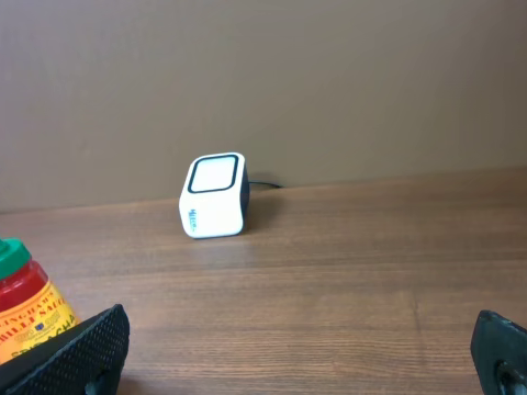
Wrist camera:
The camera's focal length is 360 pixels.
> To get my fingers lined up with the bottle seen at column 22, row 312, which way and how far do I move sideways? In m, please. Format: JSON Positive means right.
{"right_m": -0.185}
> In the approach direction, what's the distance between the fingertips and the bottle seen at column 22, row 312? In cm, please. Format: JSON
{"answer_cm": 10.8}
